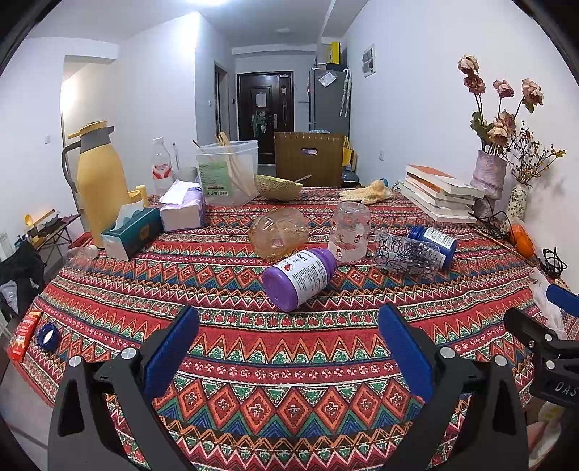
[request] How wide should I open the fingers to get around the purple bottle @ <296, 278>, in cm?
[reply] I'd say 6.1 cm.
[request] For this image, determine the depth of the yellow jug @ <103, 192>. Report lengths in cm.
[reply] Roughly 37.5 cm.
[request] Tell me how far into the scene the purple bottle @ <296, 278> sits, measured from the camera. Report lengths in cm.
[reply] 26.4 cm, roughly.
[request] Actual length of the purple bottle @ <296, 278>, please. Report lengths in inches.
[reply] Somewhere around 4.1 in.
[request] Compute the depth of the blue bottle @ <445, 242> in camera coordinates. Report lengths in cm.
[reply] The camera is 32.5 cm from the blue bottle @ <445, 242>.
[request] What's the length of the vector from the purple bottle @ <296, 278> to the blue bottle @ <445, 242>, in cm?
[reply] Close to 28.1 cm.
